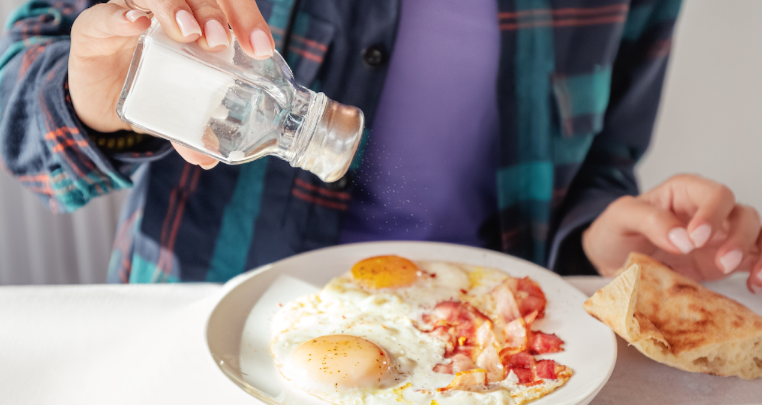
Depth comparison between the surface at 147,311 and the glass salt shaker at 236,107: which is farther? surface at 147,311
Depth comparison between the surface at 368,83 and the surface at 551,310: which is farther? surface at 368,83
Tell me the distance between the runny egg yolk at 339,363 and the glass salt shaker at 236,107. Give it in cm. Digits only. 12
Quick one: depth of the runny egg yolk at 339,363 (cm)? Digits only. 31
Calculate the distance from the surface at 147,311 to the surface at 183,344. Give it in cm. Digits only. 4
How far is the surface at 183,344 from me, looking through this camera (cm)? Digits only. 35
